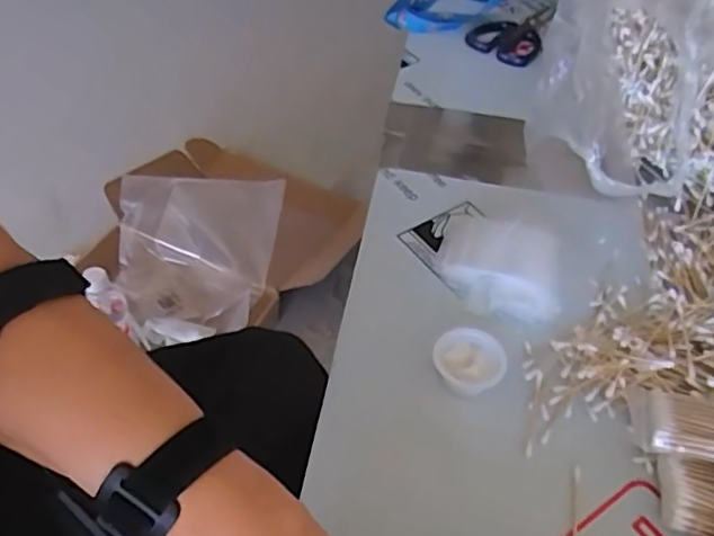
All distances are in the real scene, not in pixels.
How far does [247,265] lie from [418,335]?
55.3cm

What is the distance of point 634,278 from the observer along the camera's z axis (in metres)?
0.58

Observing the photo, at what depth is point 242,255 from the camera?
1052 millimetres

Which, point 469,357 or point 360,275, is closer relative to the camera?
point 469,357

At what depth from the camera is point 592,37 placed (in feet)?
2.08

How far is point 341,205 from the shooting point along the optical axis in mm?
1284

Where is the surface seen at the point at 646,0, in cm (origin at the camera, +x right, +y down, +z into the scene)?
(26.9, -24.8, 60.8)

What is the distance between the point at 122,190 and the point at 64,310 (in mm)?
862

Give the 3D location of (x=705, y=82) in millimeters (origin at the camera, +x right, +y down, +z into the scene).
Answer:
(296, -158, 557)

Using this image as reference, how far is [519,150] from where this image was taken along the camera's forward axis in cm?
68.4

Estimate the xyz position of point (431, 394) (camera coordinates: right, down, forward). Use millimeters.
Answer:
(59, 100, 515)

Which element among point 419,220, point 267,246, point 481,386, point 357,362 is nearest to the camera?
point 481,386

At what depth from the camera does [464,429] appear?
0.49 metres

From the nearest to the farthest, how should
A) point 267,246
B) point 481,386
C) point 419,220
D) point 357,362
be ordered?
point 481,386
point 357,362
point 419,220
point 267,246

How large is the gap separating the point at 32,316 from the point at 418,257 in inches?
14.61

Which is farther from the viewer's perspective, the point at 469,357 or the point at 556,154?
the point at 556,154

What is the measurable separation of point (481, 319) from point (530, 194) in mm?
173

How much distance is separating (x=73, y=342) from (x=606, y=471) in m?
0.37

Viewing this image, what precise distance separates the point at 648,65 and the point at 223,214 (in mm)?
672

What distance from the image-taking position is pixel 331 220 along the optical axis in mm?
1269

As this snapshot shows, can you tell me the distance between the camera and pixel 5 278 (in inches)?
11.58

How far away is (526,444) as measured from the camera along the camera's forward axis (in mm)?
479
